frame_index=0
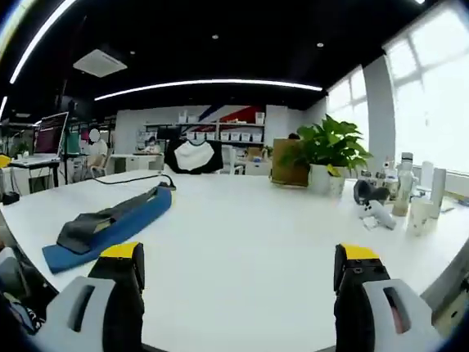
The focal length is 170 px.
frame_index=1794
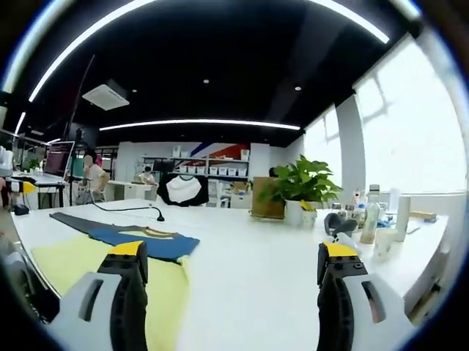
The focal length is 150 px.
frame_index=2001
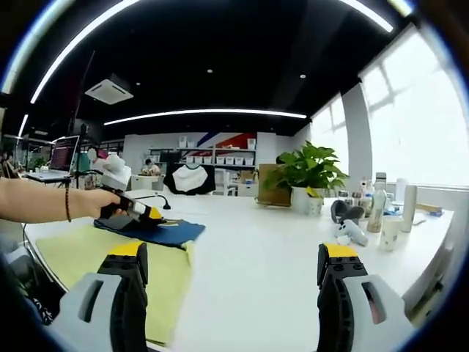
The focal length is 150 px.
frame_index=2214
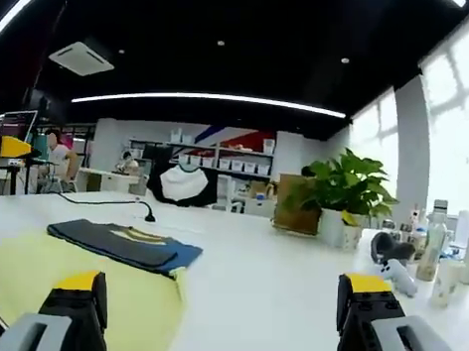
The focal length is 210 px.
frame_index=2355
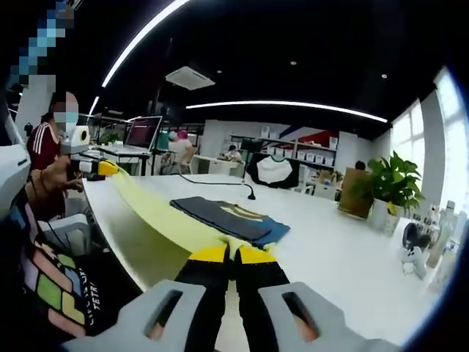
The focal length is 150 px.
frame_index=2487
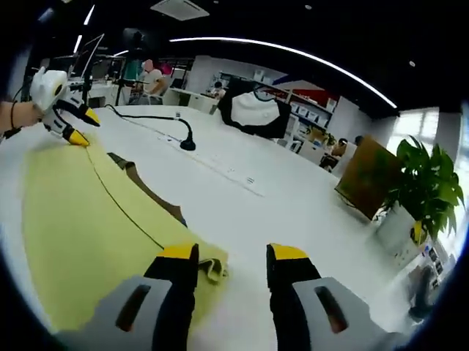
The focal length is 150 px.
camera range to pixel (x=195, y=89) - 553.3 cm
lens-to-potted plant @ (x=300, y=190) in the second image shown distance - 67.5 cm
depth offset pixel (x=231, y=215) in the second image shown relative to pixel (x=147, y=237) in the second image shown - 53.2 cm
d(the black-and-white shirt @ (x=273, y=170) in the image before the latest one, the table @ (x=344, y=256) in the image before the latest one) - 107.3 cm
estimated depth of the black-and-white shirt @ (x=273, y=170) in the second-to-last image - 130.5 cm
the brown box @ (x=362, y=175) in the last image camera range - 42.6 cm
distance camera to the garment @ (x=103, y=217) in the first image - 28.7 cm
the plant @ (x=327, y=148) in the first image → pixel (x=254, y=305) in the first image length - 66.8 cm
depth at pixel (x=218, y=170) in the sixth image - 31.4 cm
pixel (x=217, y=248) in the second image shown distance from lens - 41.7 cm
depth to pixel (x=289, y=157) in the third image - 77.1 cm
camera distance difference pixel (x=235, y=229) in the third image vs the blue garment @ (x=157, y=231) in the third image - 9.2 cm
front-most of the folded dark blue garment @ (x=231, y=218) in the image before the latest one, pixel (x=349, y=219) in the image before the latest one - The folded dark blue garment @ (x=231, y=218) in the image before the latest one
